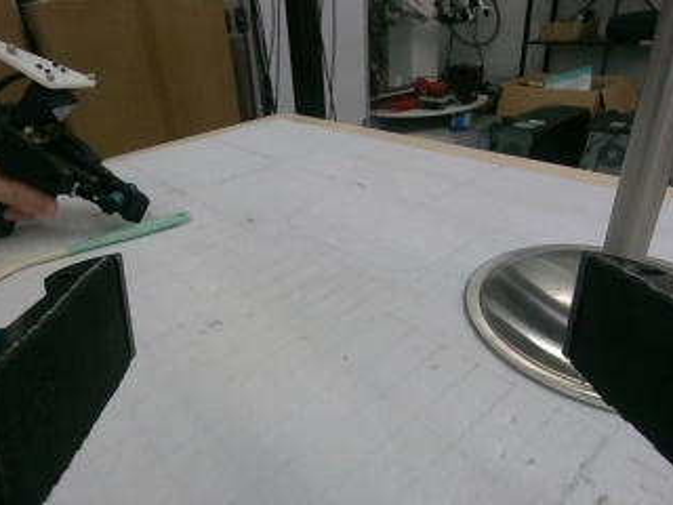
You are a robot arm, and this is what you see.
Depth to the spatula at (51, 253), please. Use mm. Roughly is fine. Spell it out.
Answer:
Three hundred fifty-eight millimetres
Work out how far point (366, 459) is from the camera's viewpoint. Use mm. Roughly is fine. Spell it out.
Answer:
One hundred eighty-four millimetres
What distance separates point (415, 384) from the camera (mm)? Roughly is fine. Spell it out.
Answer:
Two hundred twenty millimetres
Can you measure the spatula at (51, 253) to point (366, 459) (mm)? Roughly is fine. Spell it out.
Answer:
Three hundred fourteen millimetres
How much deeper does point (238, 245) sit in the image than point (173, 405) (mm)? Roughly is fine. Spell it out.
Answer:
One hundred forty-three millimetres
Which lies at a shorter distance from the camera: point (549, 386) or point (329, 211)?
Answer:
Point (549, 386)
